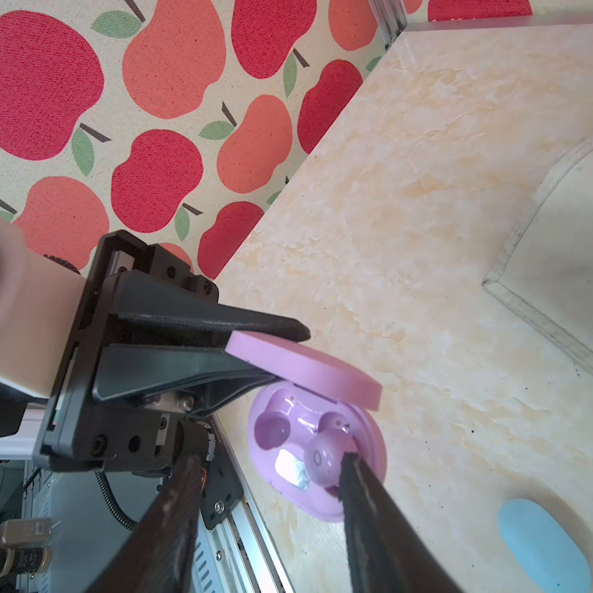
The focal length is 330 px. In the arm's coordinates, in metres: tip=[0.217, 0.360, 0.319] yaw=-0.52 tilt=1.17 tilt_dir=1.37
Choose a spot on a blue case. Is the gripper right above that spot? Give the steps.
Blue case: pixel (542, 544)
Spot straight below the gripper: (312, 483)
Gap right in the picture ≈ 0.045 m
Gap up in the picture ≈ -0.019 m
Picture right, in the arm's axes = (cos(yaw), sin(yaw)) = (cos(-0.52), sin(-0.52)) = (0.868, -0.497)
Picture up, in the arm's axes = (-sin(yaw), cos(yaw)) = (0.497, 0.868)
Move = gap right · picture right + gap up · picture up = 0.045 · (0.868, -0.497) + (-0.019) · (0.497, 0.868) = (0.030, -0.039) m
Target = tip + move = (0.217, 0.360) + (0.030, -0.039) = (0.247, 0.321) m
Distance to move = √(0.030² + (-0.039)²) = 0.049 m
Lined up (within 0.02 m)? 0.049 ≥ 0.02, so no
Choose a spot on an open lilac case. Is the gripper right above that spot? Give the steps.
Open lilac case: pixel (265, 450)
Spot straight below the gripper: (312, 483)
Gap right in the picture ≈ -0.020 m
Gap up in the picture ≈ 0.011 m
Picture right, in the arm's axes = (cos(yaw), sin(yaw)) = (cos(-0.52), sin(-0.52)) = (0.868, -0.497)
Picture up, in the arm's axes = (-sin(yaw), cos(yaw)) = (0.497, 0.868)
Move = gap right · picture right + gap up · picture up = -0.020 · (0.868, -0.497) + 0.011 · (0.497, 0.868) = (-0.012, 0.019) m
Target = tip + move = (0.217, 0.360) + (-0.012, 0.019) = (0.205, 0.379) m
Distance to move = √((-0.012)² + 0.019²) = 0.022 m
Lined up (within 0.02 m)? 0.022 ≥ 0.02, so no
